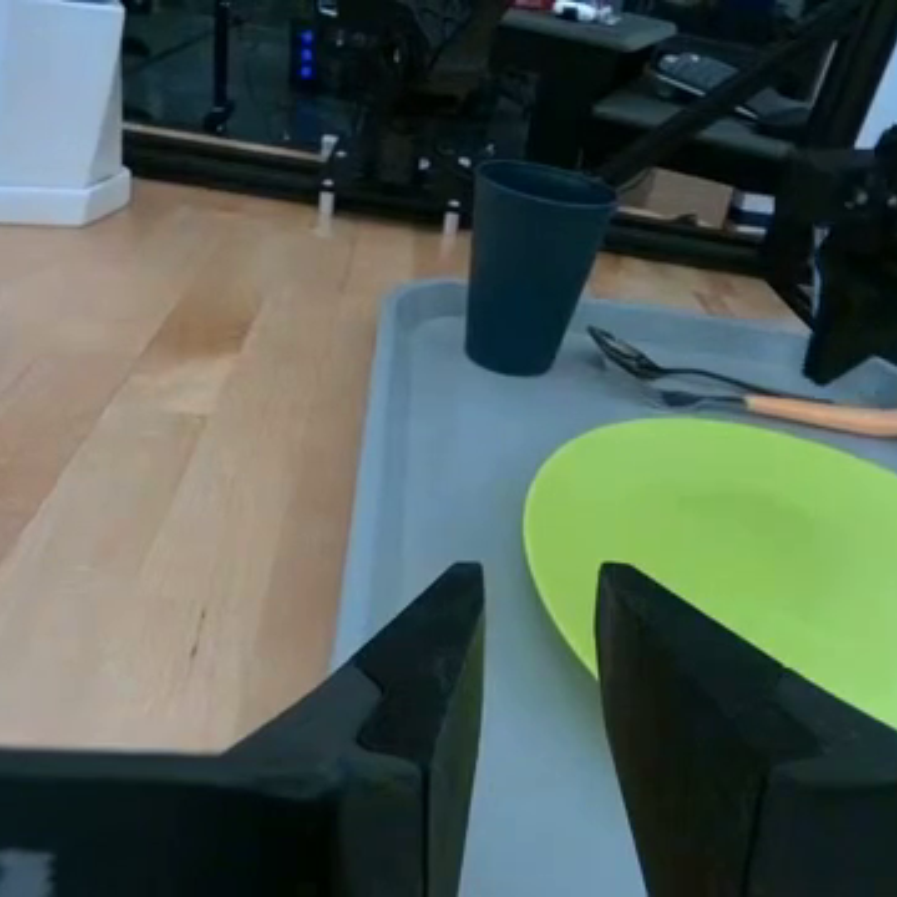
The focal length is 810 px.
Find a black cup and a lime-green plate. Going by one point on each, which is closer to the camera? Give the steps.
Black cup: pixel (541, 208), depth ≈ 41.9 cm
Lime-green plate: pixel (868, 584), depth ≈ 36.4 cm
Compare the depths: 36.4 < 41.9
Closer to the camera: lime-green plate
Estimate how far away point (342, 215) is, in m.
0.697
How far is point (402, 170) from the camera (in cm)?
69.4
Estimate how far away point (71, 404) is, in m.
0.379
